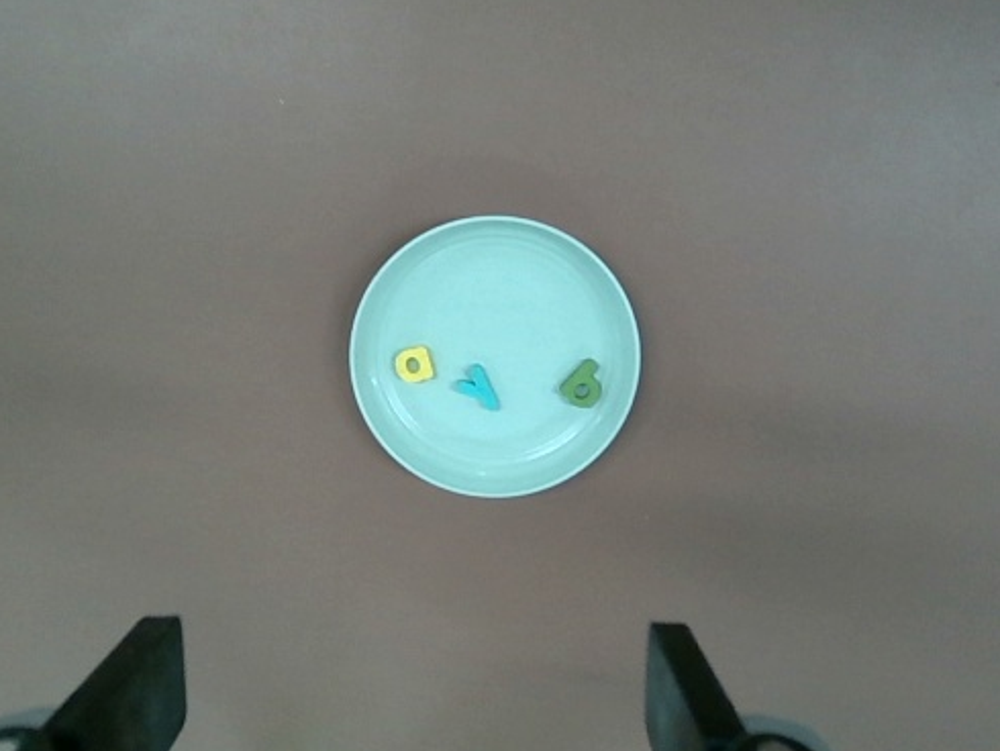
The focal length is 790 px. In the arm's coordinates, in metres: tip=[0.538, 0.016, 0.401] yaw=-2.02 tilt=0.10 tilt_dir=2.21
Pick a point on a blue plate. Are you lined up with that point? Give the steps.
Blue plate: at (507, 303)
Where the gripper would land: (478, 323)
Offset right in the image ≈ 0.020 m
Offset up in the image ≈ 0.014 m
Image right, in the arm's axes = (cos(yaw), sin(yaw)) = (cos(-2.02), sin(-2.02)) = (-0.434, -0.901)
Image up, in the arm's axes = (-sin(yaw), cos(yaw)) = (0.901, -0.434)
Move = offset right × image right + offset up × image up = 0.020 × (-0.434, -0.901) + 0.014 × (0.901, -0.434) = (0.004, -0.024) m
New position = tip + move = (0.538, 0.016) + (0.004, -0.024) = (0.542, -0.008) m
Distance to move = √(0.004² + (-0.024)²) = 0.024 m
Lined up (within 0.02 m)? 0.024 ≥ 0.02, so no
